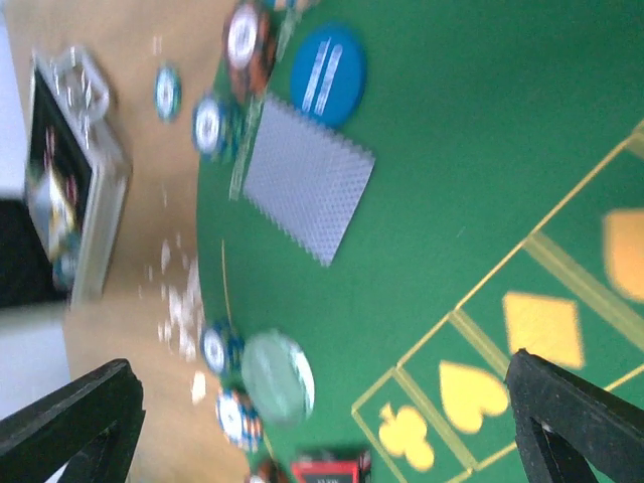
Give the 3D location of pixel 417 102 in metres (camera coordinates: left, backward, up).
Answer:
(-0.040, -0.169, 0.061)

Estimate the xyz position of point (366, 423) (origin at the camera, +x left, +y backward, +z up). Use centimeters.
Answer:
(-2.3, -21.2, -9.7)

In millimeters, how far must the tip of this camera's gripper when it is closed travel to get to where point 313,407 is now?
159

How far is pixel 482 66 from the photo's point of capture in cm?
14.9

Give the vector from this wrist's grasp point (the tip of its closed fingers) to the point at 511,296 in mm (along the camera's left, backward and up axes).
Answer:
(-73, -57, 12)

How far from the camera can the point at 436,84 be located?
0.16 metres

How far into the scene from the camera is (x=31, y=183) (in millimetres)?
501

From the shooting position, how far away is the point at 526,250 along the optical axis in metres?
0.15

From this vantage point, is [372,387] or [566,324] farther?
[372,387]

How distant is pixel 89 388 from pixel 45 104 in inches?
19.25

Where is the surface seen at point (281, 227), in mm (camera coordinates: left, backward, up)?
(26, -239, 9)

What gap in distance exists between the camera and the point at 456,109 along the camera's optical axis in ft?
0.52

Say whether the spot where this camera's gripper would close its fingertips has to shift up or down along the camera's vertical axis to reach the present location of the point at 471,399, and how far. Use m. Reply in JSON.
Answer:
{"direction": "down", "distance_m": 0.035}

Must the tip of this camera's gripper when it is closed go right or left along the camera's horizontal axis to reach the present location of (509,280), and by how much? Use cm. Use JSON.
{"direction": "right", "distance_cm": 7.2}

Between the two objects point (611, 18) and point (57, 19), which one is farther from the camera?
point (57, 19)

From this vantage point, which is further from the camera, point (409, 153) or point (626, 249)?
point (409, 153)

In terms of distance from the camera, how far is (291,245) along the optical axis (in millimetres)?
234

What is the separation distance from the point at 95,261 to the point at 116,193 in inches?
3.77

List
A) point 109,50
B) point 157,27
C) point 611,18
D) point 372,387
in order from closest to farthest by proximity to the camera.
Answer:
1. point 611,18
2. point 372,387
3. point 157,27
4. point 109,50

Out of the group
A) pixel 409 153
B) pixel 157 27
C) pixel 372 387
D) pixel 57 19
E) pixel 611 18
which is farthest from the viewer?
pixel 57 19

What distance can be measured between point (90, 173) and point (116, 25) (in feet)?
0.46

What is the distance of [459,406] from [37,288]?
1.619ft

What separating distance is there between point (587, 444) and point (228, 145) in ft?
0.74

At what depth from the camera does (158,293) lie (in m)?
0.37

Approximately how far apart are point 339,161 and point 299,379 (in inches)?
5.17

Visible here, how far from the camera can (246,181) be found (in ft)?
0.83

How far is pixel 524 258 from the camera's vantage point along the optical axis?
0.484 feet
